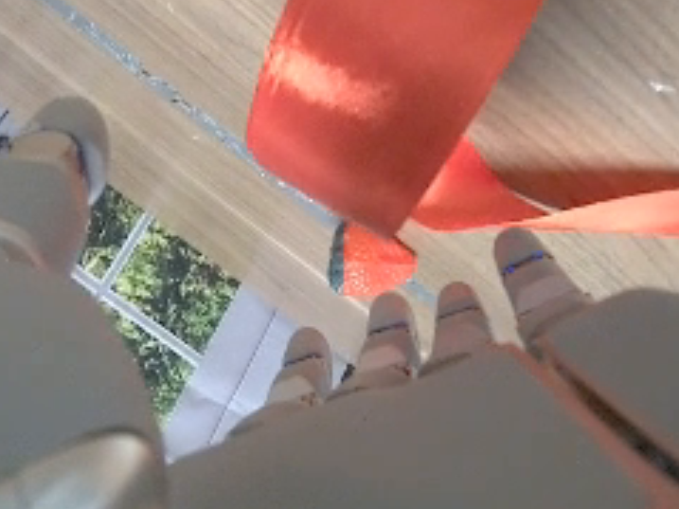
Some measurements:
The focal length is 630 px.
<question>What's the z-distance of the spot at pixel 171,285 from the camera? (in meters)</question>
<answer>0.614 m</answer>
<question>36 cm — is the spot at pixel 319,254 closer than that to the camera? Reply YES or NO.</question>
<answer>NO</answer>
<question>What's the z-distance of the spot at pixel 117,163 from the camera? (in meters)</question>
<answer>0.522 m</answer>
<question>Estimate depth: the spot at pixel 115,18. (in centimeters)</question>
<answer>31.8 cm</answer>
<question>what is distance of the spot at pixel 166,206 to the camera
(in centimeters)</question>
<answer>55.2 cm</answer>
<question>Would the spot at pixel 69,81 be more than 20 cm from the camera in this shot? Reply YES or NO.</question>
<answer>YES</answer>
